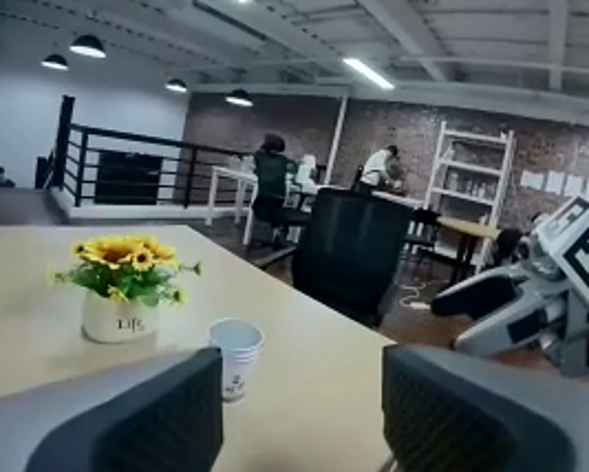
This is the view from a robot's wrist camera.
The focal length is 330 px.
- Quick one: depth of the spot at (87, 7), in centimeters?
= 339.9
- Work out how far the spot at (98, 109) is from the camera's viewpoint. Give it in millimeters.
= 4681
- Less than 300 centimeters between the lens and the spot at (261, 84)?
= no
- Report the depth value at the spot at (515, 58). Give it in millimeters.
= 3248
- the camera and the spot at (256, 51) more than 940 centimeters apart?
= no
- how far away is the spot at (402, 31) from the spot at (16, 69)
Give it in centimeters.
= 564.1
